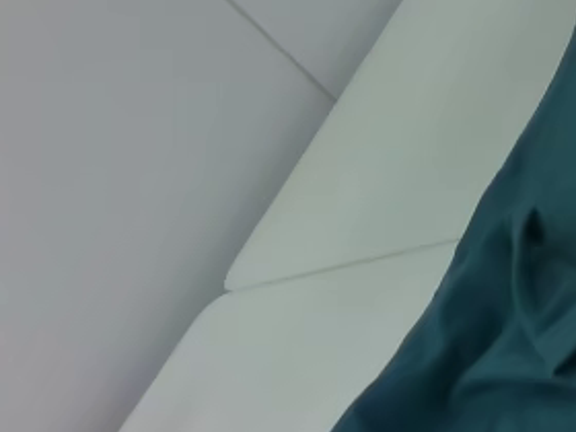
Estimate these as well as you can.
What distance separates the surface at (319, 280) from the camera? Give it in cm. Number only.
83.9
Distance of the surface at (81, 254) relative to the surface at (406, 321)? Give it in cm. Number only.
36.3
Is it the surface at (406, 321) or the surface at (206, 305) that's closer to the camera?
surface at (406, 321)
